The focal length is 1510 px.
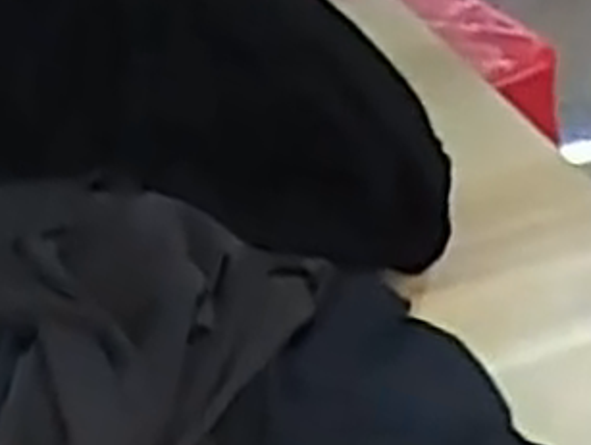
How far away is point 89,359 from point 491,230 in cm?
33.0

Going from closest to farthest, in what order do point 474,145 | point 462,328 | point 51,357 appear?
point 51,357, point 462,328, point 474,145

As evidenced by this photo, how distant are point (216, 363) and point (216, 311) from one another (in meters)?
0.027

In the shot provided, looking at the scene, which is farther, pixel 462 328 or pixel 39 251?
pixel 462 328

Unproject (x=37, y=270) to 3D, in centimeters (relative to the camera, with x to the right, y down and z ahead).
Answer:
(-13.6, 2.5, 78.8)

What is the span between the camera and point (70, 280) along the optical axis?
2.558 feet

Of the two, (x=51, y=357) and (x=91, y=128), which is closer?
(x=51, y=357)

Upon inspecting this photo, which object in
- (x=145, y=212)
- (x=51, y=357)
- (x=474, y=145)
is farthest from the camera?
(x=474, y=145)

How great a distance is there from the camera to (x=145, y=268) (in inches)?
30.29

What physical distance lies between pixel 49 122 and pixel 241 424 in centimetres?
23.2

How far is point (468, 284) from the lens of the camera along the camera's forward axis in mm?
920

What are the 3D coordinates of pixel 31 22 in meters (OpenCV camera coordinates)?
(-0.153, -0.116, 0.873)

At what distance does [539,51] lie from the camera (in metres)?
1.587

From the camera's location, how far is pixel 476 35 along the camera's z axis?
1635mm

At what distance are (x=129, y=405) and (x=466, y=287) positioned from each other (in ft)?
0.903

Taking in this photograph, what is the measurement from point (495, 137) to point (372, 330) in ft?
0.915

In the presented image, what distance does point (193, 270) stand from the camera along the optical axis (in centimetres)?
76.2

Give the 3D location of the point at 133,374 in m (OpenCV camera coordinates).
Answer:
(-0.079, 0.074, 0.731)

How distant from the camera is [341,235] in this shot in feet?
2.799

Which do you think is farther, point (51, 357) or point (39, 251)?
point (39, 251)

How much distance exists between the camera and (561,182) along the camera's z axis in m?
1.000

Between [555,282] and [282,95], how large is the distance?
221 mm

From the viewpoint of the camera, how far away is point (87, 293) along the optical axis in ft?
2.530
